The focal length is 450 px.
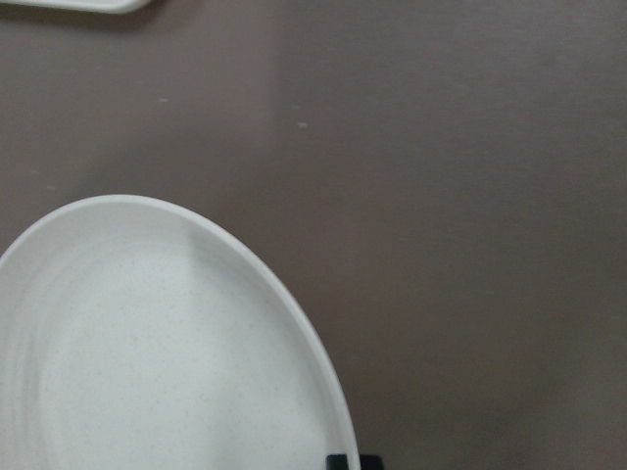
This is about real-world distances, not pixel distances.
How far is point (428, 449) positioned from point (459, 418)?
0.070 ft

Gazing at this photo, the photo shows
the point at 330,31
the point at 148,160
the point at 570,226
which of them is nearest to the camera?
the point at 570,226

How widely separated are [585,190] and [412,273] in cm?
8.2

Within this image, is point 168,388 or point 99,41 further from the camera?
point 99,41

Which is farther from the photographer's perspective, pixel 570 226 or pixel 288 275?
pixel 288 275

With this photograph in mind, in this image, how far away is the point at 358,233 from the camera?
0.718ft

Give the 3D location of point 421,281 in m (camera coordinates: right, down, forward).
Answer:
(0.050, 0.023, 0.212)

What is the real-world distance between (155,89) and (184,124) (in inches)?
1.02

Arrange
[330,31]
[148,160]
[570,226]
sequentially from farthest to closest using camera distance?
[148,160]
[330,31]
[570,226]

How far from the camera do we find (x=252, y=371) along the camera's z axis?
0.197 metres

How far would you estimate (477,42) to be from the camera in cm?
20.4

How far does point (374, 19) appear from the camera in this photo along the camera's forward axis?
0.214 m

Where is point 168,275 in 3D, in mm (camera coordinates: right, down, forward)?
(-66, 19, 204)

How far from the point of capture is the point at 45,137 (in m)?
0.258

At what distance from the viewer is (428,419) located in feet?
0.699

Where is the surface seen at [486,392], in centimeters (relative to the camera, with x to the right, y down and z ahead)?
(7.8, 7.3, 20.7)

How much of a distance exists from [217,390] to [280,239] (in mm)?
77

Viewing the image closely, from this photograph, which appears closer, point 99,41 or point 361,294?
point 361,294

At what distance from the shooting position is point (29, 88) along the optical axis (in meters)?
0.259

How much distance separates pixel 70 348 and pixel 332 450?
0.136 m

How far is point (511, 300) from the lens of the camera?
0.203m

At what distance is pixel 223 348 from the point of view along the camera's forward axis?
200 mm

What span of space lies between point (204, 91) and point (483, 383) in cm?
19.8
